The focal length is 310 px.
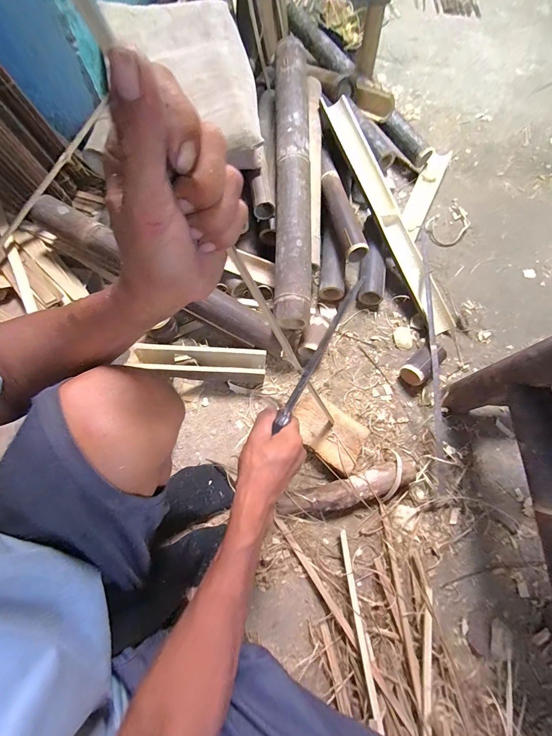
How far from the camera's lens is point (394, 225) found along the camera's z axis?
0.80 m

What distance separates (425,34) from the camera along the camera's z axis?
1.26m

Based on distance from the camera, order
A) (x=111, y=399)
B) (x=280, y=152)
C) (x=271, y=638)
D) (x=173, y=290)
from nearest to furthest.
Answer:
(x=173, y=290) → (x=111, y=399) → (x=271, y=638) → (x=280, y=152)

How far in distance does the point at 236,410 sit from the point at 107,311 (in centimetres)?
50.9

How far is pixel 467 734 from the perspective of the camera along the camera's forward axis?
49.1 cm

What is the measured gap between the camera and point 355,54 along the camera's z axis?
3.311 feet

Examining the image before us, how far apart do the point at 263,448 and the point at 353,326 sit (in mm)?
525

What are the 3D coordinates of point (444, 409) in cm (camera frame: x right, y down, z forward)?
(38.4, 9.5, 70.2)

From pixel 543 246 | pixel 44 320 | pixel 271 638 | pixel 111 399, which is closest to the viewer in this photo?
pixel 111 399

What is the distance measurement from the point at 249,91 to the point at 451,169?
2.310 feet

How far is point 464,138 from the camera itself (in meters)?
1.05

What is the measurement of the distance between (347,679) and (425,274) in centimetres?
86.3

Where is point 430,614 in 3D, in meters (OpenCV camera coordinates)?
(0.273, 0.436, 0.542)

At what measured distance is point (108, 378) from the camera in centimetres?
24.5

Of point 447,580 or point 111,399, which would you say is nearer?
point 111,399

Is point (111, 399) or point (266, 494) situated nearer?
point (111, 399)

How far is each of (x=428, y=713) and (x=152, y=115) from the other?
31.23 inches

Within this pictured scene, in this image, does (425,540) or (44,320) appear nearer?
(44,320)

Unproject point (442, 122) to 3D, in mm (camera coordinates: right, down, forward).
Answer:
(589, -871, 1088)

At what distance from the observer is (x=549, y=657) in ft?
1.86

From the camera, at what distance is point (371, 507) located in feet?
2.14

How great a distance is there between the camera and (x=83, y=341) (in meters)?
0.25

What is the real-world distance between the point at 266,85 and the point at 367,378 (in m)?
0.95
